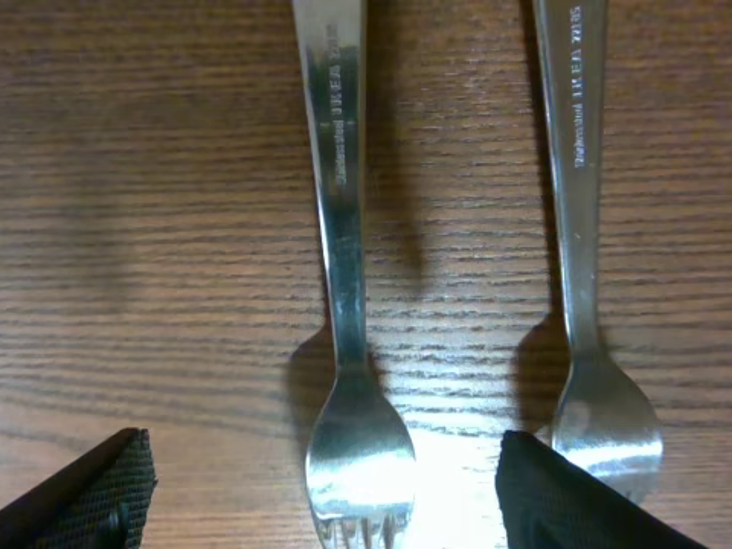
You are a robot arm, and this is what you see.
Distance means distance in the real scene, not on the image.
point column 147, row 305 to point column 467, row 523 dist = 11 cm
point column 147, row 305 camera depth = 12 cm
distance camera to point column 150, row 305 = 12 cm
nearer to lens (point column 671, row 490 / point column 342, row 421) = Point column 342, row 421
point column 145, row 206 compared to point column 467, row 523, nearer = Point column 145, row 206
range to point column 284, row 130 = 11 cm
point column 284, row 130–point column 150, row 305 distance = 5 cm
